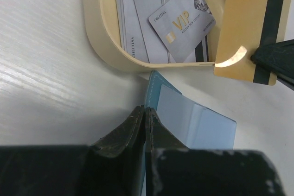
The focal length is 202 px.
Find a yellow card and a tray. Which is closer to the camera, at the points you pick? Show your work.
Yellow card: at (245, 26), depth ≈ 17.4 cm
Tray: at (97, 35), depth ≈ 14.2 cm
Comparison: 14.2 < 17.4
Closer: tray
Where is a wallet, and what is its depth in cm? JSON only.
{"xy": [194, 123], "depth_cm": 20.0}
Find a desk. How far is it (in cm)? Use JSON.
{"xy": [9, 45], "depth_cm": 13.1}
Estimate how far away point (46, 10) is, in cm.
14.4
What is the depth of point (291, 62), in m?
0.158
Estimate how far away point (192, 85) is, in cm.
22.4
